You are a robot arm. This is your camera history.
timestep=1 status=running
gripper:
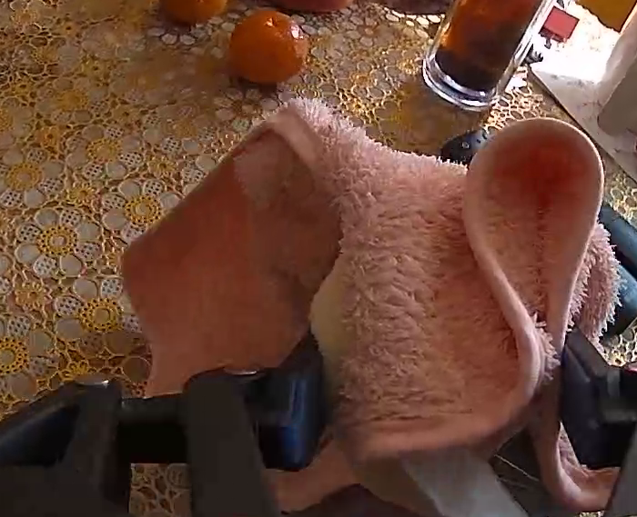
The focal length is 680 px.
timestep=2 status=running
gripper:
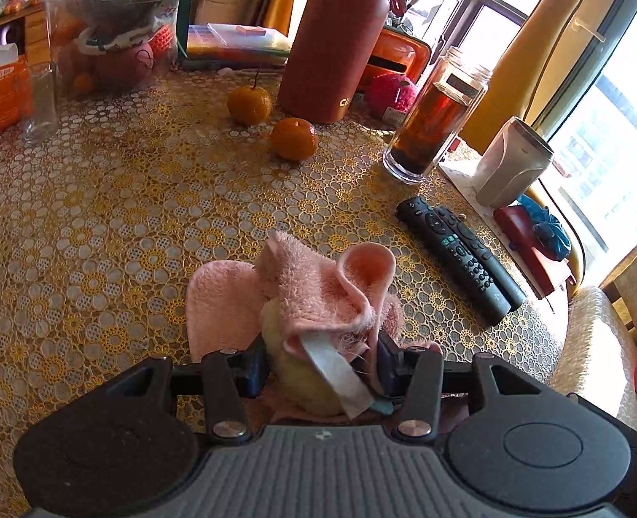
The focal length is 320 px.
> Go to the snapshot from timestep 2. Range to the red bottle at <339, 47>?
Roughly 12.3 inches.
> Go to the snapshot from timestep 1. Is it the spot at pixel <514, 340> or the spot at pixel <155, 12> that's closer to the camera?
That would be the spot at pixel <514, 340>.
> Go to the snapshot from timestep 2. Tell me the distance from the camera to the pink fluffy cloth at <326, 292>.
Depth: 5.0 inches.
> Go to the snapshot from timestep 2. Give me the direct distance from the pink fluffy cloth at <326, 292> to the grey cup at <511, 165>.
My estimate is 14.5 inches.
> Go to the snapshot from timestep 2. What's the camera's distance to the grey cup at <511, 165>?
The depth is 13.9 inches.
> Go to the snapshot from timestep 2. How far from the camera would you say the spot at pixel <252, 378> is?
I'd say 3.8 inches.
